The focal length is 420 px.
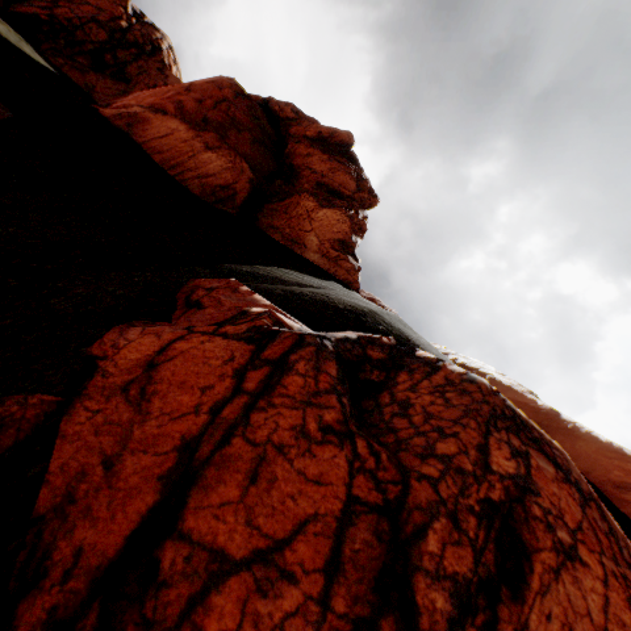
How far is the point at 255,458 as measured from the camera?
3584mm

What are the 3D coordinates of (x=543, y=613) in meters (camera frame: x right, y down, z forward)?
(1.69, 2.21, 3.48)

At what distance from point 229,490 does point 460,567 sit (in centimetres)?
178

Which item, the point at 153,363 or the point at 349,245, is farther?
the point at 349,245

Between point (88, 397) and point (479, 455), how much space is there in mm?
3898

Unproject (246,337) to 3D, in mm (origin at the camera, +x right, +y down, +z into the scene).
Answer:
(-820, 226, 4886)

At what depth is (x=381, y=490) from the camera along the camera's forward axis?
3490 mm

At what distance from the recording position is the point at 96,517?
355 centimetres

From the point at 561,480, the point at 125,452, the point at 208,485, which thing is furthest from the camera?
the point at 561,480

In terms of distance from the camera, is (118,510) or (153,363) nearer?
(118,510)

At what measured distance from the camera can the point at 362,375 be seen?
4.73 m

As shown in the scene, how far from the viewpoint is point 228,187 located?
52.5ft

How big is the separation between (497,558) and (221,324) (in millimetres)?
3727

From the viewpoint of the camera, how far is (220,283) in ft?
21.5

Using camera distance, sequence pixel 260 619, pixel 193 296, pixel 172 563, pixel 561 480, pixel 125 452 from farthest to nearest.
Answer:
pixel 193 296 > pixel 561 480 > pixel 125 452 > pixel 172 563 > pixel 260 619

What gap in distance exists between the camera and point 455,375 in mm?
4812

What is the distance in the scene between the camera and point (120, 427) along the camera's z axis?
4185 mm

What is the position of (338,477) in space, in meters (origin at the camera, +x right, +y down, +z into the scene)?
(0.17, 1.26, 3.48)

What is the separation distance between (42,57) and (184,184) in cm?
1351

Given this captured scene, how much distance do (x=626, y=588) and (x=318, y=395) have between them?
2947 millimetres

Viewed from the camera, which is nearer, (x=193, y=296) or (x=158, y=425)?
(x=158, y=425)

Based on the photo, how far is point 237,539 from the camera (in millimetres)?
3159

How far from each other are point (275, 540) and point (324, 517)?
15.2 inches
